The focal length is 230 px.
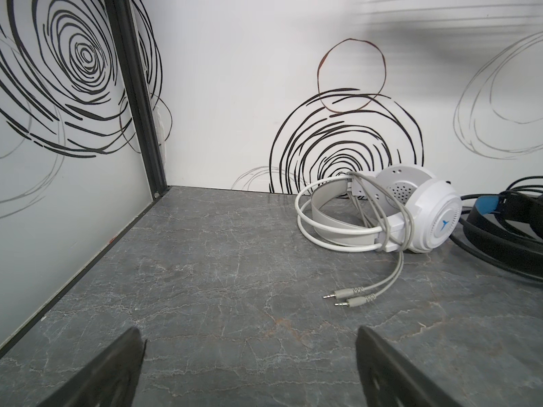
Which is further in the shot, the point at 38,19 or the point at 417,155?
the point at 417,155

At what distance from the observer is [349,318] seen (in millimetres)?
256

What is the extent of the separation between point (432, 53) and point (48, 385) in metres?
0.653

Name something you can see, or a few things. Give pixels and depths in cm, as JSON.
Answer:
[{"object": "white headset", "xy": [421, 211], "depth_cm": 30.8}]

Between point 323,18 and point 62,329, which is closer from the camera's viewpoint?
point 62,329

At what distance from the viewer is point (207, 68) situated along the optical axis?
450mm

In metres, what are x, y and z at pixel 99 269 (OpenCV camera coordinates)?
(-0.237, 0.084, 0.288)

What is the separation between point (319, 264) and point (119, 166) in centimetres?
40.7

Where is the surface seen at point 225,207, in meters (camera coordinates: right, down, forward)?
(-0.092, 0.008, 0.439)

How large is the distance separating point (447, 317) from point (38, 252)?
513 millimetres

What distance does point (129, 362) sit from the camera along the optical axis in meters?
0.085

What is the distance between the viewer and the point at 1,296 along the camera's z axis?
23.9 centimetres

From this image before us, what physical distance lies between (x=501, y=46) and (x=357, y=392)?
53.0 cm

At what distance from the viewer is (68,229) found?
32.2 cm

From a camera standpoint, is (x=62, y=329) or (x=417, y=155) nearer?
(x=62, y=329)

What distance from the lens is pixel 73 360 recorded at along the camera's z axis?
195mm

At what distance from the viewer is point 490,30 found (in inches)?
15.76

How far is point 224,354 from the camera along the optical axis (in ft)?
0.700
